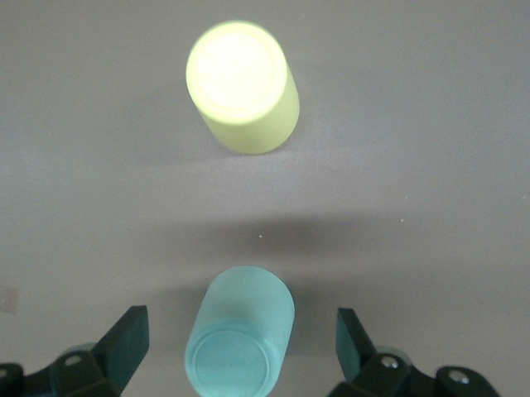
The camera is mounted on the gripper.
What is the up/down distance the TCP must travel in the tool frame to align with the yellow cup at column 242, row 88, in millimetres? Use a full sentence. -> For the arm to point straight at the yellow cup at column 242, row 88, its up/down shift in the gripper's own frame is 118mm up.
In the wrist cam, what up/down offset separates the end effector's pointing axis from the mint green cup at column 238, row 341, in millimetres? Use a full sentence. -> For the arm to point straight at the mint green cup at column 238, row 341, its up/down shift in the gripper's own frame is 19mm down.
Is the mint green cup at column 238, row 341 left or right of the gripper, and by how much, in millimetres? Use a full sentence. -> The lateral offset of the mint green cup at column 238, row 341 from the gripper fingertips is 5mm to the left.
Could you tell me how far to the left or right the yellow cup at column 242, row 88 is from the fingers, in millimetres? Use a full sentence. -> To line the gripper up with the yellow cup at column 242, row 88, it needs to move 3mm to the left.
How deep is the yellow cup at column 242, row 88 relative to the fingertips, in the gripper's pointing direction, in millimetres? Use a full sentence. -> Depth-wise, along the approach, the yellow cup at column 242, row 88 lies in front of the fingers by 26mm.
